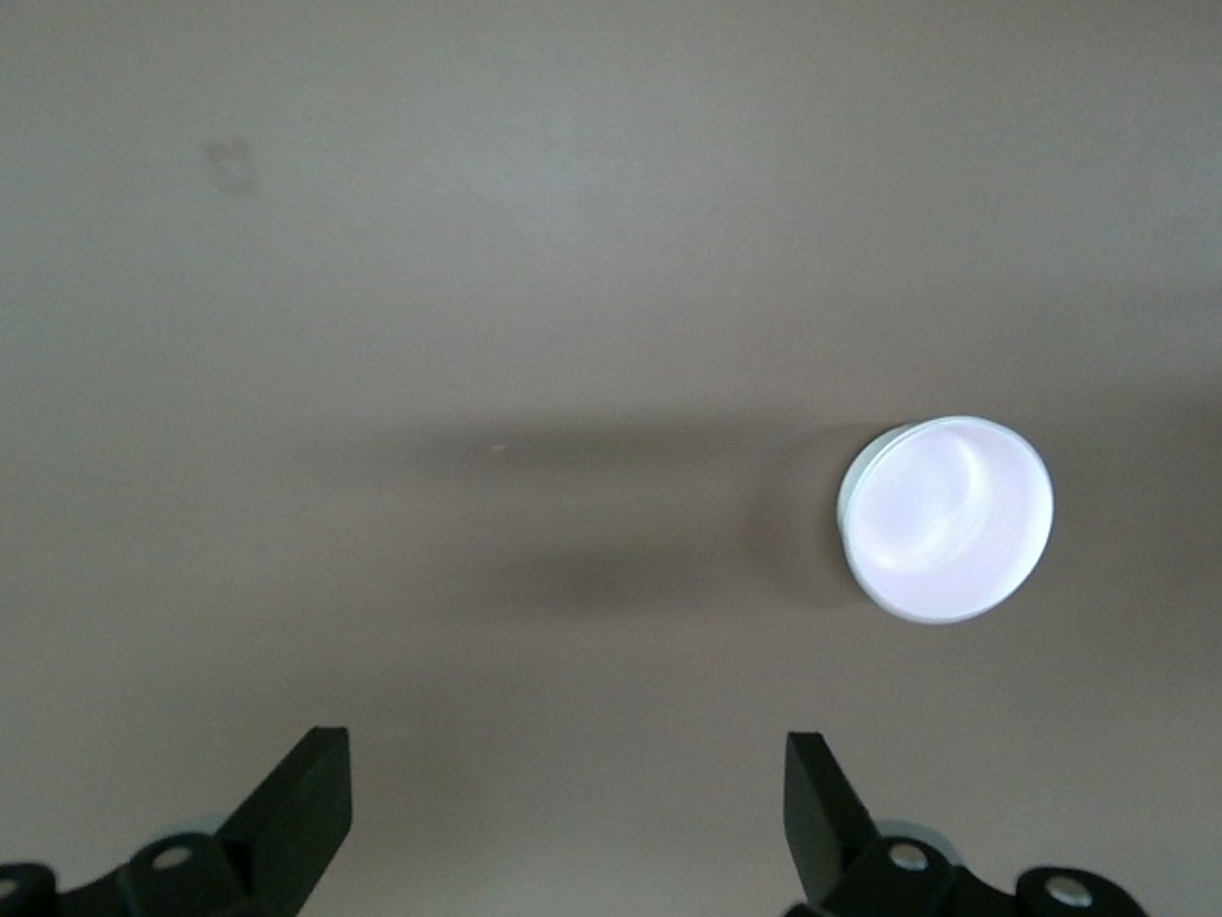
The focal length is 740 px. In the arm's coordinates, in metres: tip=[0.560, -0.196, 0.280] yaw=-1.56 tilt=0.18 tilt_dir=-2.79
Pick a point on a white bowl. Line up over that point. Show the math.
White bowl: at (944, 511)
Where the gripper would land: (569, 448)
Gap right in the image ~ 0.234 m
Gap up in the image ~ -0.047 m
Image right, in the arm's axes = (cos(yaw), sin(yaw)) = (cos(-1.56), sin(-1.56)) = (0.011, -1.000)
Image up, in the arm's axes = (-sin(yaw), cos(yaw)) = (1.000, 0.011)
Move = gap right * image right + gap up * image up = 0.234 * (0.011, -1.000) + (-0.047) * (1.000, 0.011) = (-0.044, -0.235) m
Target = tip + move = (0.560, -0.196) + (-0.044, -0.235) = (0.516, -0.431) m
Length of the move = sqrt((-0.044)**2 + (-0.235)**2) = 0.239 m
Lined up to begin with (within 0.02 m)? 0.239 >= 0.02, so no
